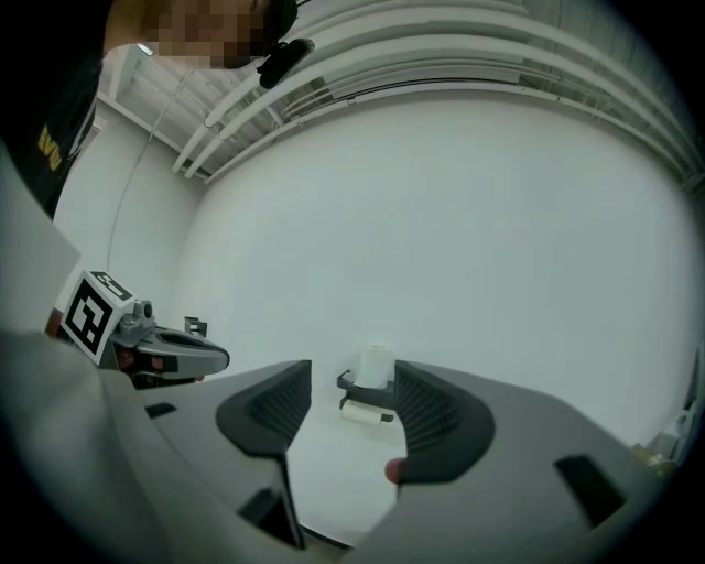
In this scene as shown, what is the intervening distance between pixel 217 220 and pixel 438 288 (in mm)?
1576

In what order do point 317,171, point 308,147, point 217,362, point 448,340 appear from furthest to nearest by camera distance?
point 308,147
point 317,171
point 448,340
point 217,362

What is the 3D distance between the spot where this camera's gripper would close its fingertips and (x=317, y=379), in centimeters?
49.0

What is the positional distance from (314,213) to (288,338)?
517mm

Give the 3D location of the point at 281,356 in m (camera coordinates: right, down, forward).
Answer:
(-0.271, 0.286, 0.571)

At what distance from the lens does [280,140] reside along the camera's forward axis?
3.378 ft

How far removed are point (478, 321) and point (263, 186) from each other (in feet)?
4.148

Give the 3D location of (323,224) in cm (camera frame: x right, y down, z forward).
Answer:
(-11.7, -22.6, 63.3)

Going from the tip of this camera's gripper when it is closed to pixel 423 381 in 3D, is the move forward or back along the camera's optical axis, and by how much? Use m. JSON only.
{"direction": "back", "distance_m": 0.038}

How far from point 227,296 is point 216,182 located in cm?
164.2

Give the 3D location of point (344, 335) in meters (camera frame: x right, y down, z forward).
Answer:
(-0.027, 0.169, 0.502)

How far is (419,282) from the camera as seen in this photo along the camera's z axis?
1.492ft

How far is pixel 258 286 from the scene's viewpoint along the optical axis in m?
0.699

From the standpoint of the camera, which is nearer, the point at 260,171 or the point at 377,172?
the point at 377,172

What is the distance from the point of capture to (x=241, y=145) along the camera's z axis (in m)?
1.336

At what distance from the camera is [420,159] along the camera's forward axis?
0.539m

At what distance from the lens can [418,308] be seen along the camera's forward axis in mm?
440

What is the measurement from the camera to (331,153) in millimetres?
735

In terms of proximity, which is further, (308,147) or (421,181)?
(308,147)

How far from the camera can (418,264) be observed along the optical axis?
46.6 cm

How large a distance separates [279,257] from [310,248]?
0.545 ft

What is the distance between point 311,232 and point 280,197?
0.366 m

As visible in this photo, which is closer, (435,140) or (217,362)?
(217,362)

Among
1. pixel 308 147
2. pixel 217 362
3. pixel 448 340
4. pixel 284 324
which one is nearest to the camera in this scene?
pixel 217 362

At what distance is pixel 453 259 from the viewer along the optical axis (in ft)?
1.413

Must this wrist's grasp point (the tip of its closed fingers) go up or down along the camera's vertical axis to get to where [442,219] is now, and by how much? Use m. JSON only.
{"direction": "up", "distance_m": 0.245}

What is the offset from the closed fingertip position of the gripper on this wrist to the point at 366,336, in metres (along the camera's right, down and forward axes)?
(0.046, 0.111, 0.370)
